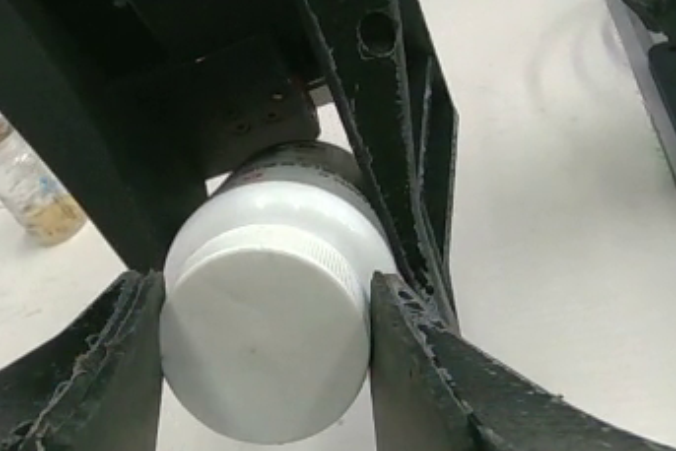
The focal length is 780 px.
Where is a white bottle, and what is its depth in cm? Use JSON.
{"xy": [270, 270], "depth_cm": 13.4}
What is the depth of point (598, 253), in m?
0.402
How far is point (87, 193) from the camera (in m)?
0.182
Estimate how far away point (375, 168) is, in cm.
16.7
